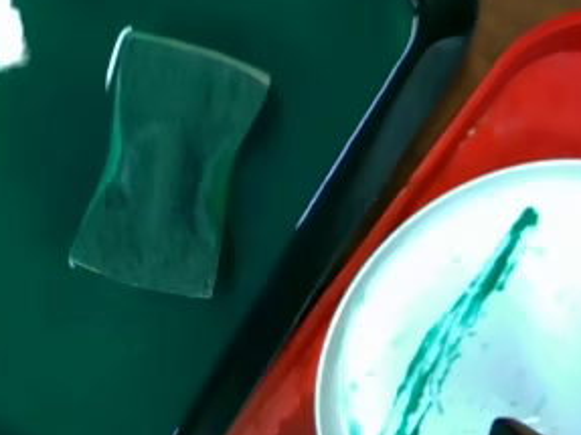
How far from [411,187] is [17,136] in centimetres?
15.5

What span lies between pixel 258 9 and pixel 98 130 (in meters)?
0.078

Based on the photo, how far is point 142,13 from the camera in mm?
248

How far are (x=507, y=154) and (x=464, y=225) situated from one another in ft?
0.115

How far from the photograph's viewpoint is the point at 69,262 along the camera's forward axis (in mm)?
239

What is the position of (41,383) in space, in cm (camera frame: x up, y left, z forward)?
(-7.0, 10.5, 26.4)

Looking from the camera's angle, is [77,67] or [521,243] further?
[521,243]

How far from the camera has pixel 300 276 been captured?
0.271 meters

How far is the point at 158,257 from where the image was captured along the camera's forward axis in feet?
0.781

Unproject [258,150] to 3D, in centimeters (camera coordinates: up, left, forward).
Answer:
(2.7, 1.4, 26.2)

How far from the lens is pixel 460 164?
0.276 m

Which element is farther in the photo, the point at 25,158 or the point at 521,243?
the point at 521,243

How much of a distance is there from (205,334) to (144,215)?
64 millimetres

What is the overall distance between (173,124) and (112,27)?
0.051 metres

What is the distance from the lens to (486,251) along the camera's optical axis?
0.922ft

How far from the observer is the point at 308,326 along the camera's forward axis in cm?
26.8

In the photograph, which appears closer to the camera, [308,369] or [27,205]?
[27,205]

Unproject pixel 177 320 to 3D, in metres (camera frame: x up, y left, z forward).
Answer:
(-0.043, 0.047, 0.269)

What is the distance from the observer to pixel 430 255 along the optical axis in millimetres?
271

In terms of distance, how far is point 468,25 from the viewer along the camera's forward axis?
23.0 centimetres

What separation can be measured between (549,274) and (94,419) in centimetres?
20.1
